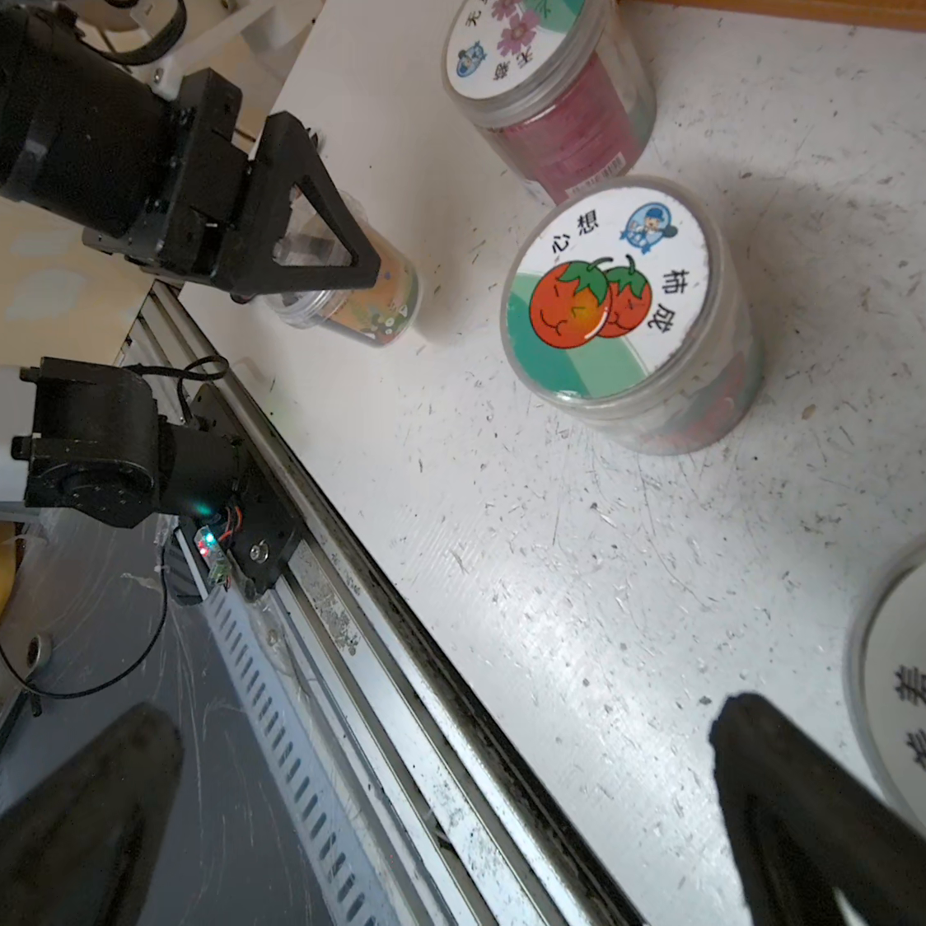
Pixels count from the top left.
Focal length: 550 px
Operator: How big is the gap between the gripper tips and the container at [632, 343]?
(a) 37 inches
(b) 19 inches
(c) 10 inches
(d) 5 inches
Robot: (d) 5 inches
